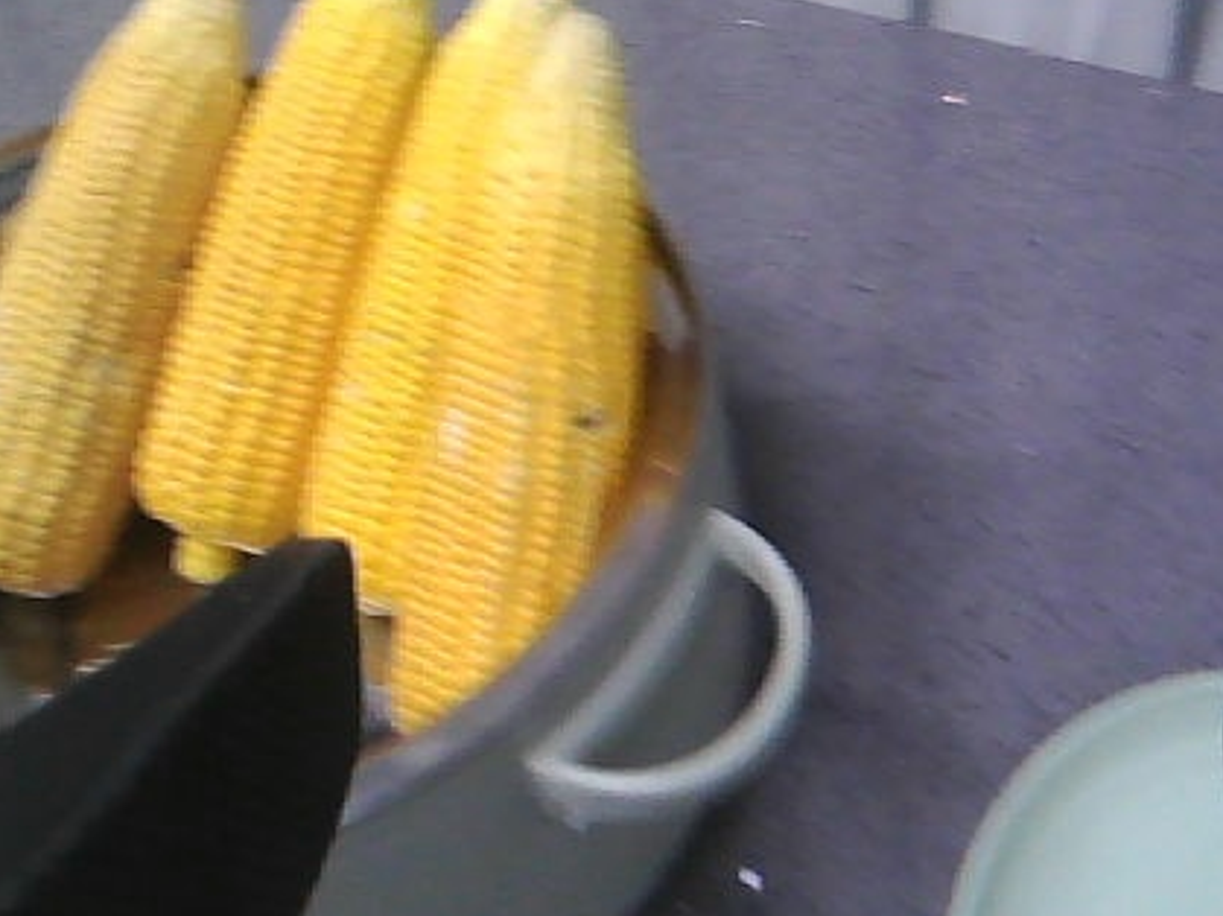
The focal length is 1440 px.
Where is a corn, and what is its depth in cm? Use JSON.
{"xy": [36, 436], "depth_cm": 37.7}
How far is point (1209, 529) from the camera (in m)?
0.487
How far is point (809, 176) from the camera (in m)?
0.616
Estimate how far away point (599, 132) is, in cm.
33.6
